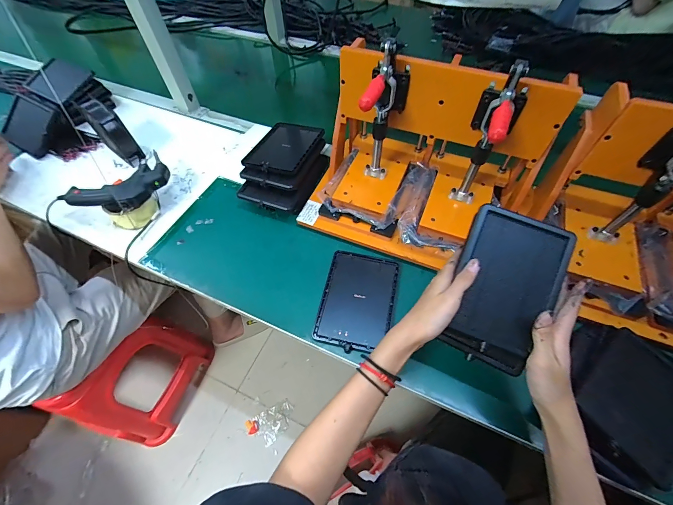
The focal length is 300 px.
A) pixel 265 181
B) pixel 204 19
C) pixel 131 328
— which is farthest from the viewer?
pixel 204 19

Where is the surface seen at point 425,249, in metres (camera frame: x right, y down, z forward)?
(0.153, -0.005, 0.525)

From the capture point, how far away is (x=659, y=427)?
0.38 metres

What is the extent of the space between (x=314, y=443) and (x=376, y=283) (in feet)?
0.87

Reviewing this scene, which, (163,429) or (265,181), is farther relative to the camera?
(163,429)

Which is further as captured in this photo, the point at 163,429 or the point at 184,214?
the point at 163,429

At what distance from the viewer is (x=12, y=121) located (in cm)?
74.1

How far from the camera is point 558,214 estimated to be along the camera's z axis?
0.53 m

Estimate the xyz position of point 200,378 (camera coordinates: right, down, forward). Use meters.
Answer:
(-0.518, 0.482, 1.161)

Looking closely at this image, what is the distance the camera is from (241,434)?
3.478 feet

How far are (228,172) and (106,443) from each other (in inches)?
41.97

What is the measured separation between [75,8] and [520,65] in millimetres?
1790

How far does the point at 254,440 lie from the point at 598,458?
987 mm

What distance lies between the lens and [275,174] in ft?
1.90

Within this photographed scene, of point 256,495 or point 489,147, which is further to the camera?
point 489,147

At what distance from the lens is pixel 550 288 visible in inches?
14.06

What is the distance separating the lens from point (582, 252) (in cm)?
47.2

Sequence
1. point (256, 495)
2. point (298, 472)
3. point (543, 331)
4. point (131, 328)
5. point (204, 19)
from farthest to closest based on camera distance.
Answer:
point (204, 19)
point (131, 328)
point (543, 331)
point (298, 472)
point (256, 495)

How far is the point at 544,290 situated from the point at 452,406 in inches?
8.04

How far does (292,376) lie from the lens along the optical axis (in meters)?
1.12

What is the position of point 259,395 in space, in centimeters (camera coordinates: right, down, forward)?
(-28.2, 52.2, 111.5)

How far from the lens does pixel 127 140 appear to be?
2.147 ft

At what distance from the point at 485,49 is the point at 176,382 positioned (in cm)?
143.7
